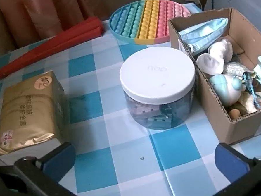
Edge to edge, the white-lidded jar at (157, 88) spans 8.7 centimeters.
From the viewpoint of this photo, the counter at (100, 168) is 26.6 centimeters away.
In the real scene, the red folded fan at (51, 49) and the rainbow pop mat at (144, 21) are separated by 22.1 centimeters, point to point.
